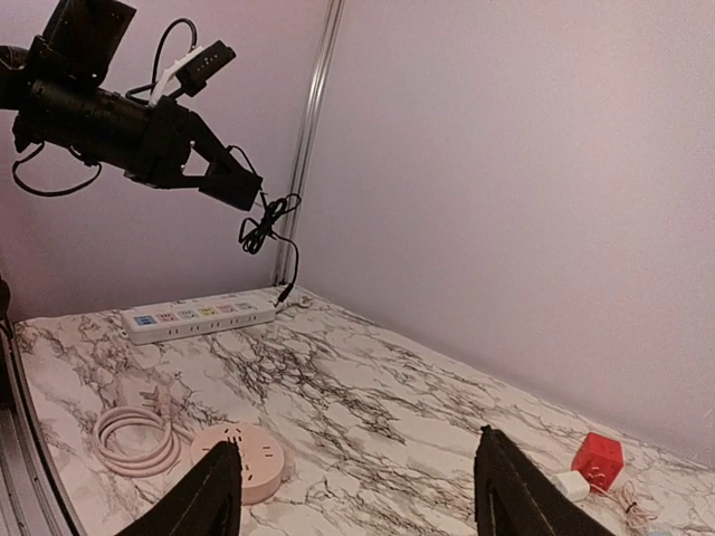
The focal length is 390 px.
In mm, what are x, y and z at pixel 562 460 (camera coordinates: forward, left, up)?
(467, -323, -294)

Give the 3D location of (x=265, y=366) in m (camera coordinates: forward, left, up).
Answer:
(0.598, 0.133, -0.164)

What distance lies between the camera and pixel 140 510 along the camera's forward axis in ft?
0.907

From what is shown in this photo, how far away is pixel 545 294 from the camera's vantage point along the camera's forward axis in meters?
0.668

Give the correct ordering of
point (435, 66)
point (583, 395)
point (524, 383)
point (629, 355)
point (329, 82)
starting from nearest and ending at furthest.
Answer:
point (629, 355) → point (583, 395) → point (524, 383) → point (435, 66) → point (329, 82)

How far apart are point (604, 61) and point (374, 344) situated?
2.419 ft

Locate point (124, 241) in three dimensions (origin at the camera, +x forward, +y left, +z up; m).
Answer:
(0.706, 0.462, 0.049)

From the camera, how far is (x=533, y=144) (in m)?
0.664

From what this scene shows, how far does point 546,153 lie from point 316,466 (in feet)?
2.160

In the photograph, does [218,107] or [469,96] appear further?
[218,107]

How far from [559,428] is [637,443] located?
6.90 inches

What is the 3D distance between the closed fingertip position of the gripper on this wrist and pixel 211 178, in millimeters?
270

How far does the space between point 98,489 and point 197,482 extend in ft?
1.134

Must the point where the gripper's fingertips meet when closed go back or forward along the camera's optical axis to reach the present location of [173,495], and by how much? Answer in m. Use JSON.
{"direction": "back", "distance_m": 0.029}

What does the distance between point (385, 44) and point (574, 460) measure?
95.6 centimetres

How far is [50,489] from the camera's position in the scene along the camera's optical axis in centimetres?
25.2

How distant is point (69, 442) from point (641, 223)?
906mm

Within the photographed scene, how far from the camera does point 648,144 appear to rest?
0.526m

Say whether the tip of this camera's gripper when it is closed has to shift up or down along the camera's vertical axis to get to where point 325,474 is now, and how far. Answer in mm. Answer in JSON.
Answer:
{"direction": "down", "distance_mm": 186}

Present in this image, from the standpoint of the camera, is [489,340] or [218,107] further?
[218,107]

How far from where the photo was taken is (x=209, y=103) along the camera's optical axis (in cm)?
76.9

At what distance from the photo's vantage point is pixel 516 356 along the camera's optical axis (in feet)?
2.313

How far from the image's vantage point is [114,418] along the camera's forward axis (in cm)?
38.1

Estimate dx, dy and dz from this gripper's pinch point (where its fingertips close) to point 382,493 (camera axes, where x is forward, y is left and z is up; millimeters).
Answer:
(287, -38, -204)

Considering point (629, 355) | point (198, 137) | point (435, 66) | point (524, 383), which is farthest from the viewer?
point (435, 66)

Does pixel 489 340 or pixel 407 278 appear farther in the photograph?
pixel 407 278

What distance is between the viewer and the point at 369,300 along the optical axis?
0.919 meters
